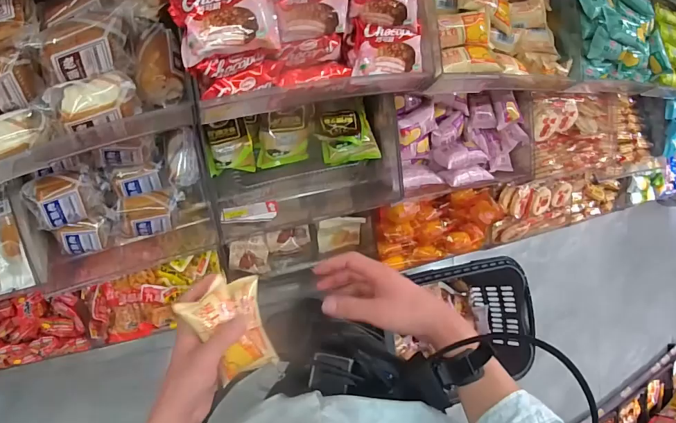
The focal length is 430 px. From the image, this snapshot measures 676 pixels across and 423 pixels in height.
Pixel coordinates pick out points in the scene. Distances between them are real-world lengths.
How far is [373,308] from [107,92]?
36.9 cm

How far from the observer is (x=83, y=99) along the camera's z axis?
0.39 metres

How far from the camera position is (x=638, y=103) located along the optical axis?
102.3 cm

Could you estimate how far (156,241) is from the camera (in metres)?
0.73

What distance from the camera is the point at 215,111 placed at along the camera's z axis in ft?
1.55

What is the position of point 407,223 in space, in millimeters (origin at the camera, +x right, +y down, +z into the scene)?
(136, 22, 835)

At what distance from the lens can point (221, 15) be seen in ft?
1.28

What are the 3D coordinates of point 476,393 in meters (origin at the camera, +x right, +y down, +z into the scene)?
(0.155, 0.194, 0.419)

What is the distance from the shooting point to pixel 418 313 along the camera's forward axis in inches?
17.11

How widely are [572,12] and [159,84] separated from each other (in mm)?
652

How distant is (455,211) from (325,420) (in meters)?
0.65

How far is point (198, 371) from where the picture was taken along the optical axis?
1.278 feet

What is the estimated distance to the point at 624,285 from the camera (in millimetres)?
1941

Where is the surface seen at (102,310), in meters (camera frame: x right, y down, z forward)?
(-0.455, 0.182, 0.719)

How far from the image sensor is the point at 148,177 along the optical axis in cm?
64.0
